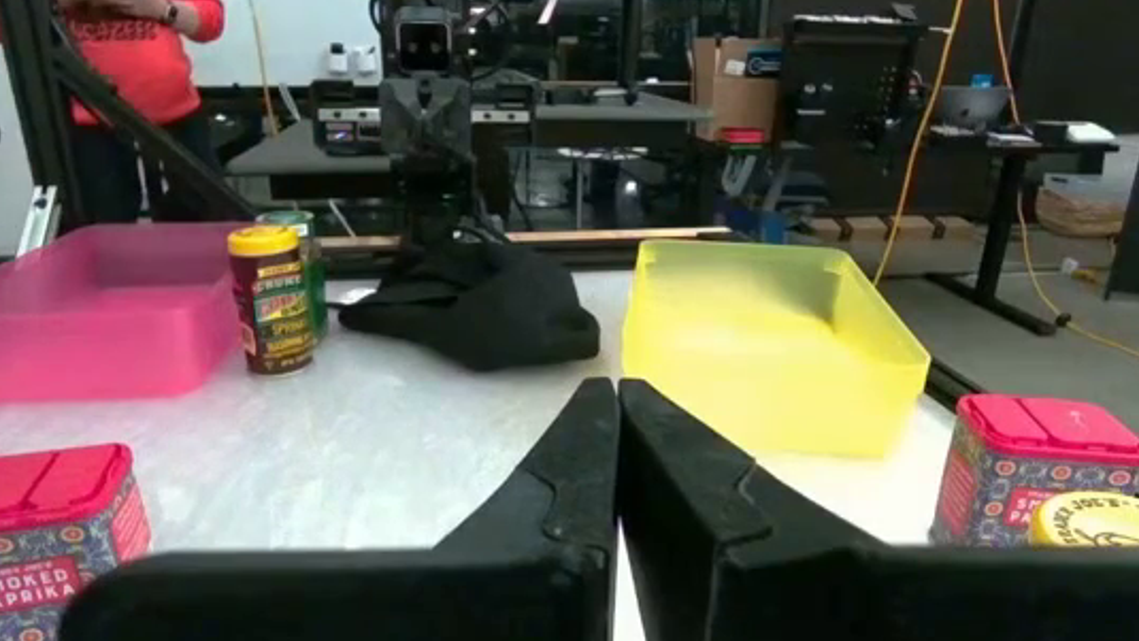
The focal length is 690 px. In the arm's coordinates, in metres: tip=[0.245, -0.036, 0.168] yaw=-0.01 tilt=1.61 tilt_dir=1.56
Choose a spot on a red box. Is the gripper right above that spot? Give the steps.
Red box: at (24, 522)
Where the gripper would land: below the image
Offset right in the image ≈ -0.198 m
Offset up in the image ≈ 0.107 m
Image right, in the arm's axes = (cos(yaw), sin(yaw)) = (cos(-0.01), sin(-0.01)) = (1.000, -0.010)
Image up, in the arm's axes = (-sin(yaw), cos(yaw)) = (0.010, 1.000)
Move = offset right × image right + offset up × image up = -0.198 × (1.000, -0.010) + 0.107 × (0.010, 1.000) = (-0.197, 0.109) m
Target = tip + move = (0.245, -0.036) + (-0.197, 0.109) = (0.048, 0.073) m
Distance to move = √((-0.197)² + 0.109²) = 0.225 m
Lined up (within 0.02 m)? 0.225 ≥ 0.02, so no
